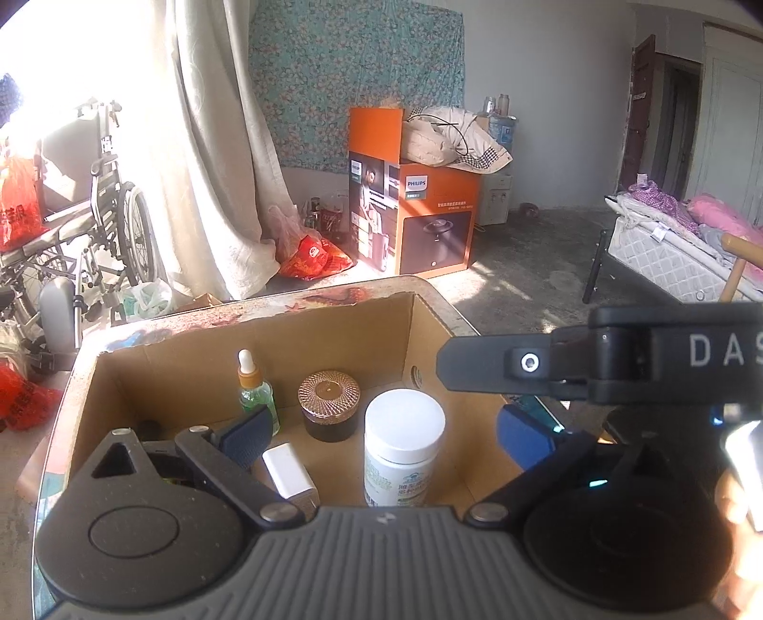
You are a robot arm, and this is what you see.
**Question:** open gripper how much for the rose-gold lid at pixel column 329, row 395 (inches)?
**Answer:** 2.3 inches wide.

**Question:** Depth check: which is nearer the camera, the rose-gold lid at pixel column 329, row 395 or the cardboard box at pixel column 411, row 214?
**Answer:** The rose-gold lid is nearer.

